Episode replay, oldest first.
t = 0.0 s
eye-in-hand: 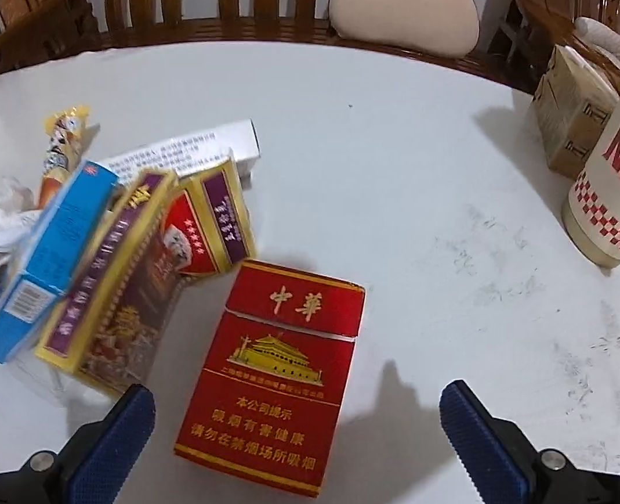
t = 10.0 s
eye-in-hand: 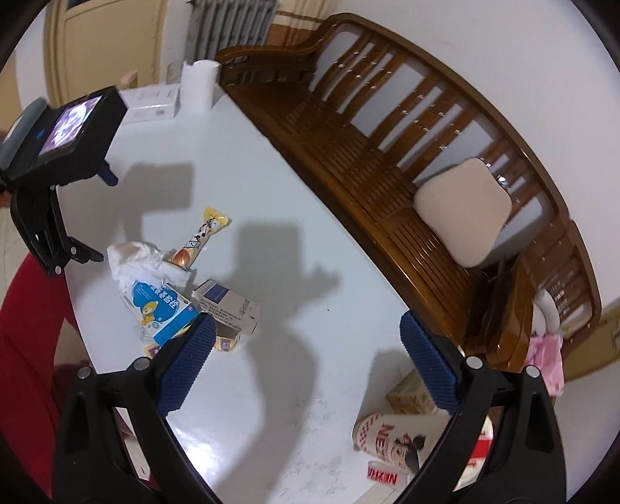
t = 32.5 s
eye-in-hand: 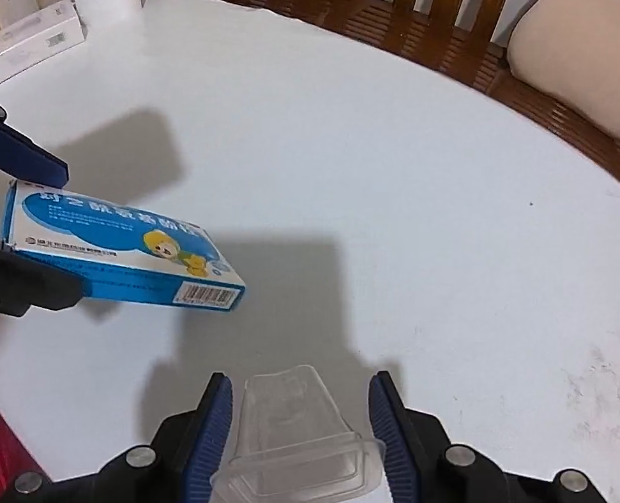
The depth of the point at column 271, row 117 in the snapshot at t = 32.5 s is 31.0 centimeters.
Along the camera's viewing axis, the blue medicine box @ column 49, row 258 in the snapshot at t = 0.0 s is 9.2 centimeters out.
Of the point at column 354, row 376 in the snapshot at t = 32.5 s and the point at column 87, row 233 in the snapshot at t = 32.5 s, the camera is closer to the point at column 87, row 233 in the snapshot at t = 32.5 s.
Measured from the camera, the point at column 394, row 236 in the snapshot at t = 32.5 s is 25.1 centimeters away.
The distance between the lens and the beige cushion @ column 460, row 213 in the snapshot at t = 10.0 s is 82.7 centimeters.
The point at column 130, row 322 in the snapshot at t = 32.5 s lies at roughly 20.8 centimeters from the camera.
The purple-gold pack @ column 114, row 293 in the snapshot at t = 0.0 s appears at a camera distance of 10.8 centimeters.
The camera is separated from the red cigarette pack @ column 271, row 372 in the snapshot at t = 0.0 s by 12.7 centimeters.
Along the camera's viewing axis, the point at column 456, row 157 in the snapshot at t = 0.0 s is 23.8 centimeters out.
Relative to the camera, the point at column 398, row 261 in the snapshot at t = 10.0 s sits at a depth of 76.5 centimeters.
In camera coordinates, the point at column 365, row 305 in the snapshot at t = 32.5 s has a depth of 22.3 centimeters.
